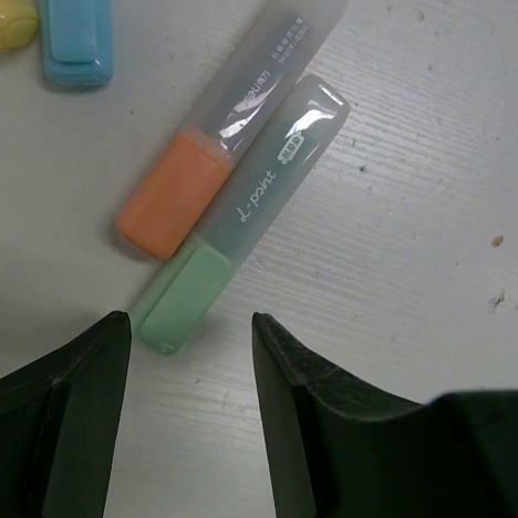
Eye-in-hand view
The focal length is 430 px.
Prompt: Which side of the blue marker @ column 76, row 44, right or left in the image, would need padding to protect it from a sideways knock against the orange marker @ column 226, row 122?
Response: right

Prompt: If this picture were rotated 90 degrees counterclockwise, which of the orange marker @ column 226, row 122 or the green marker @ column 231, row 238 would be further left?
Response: the orange marker

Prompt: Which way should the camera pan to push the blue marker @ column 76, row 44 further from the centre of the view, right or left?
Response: right

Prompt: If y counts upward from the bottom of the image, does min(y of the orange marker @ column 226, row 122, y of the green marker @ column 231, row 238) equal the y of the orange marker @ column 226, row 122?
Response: no

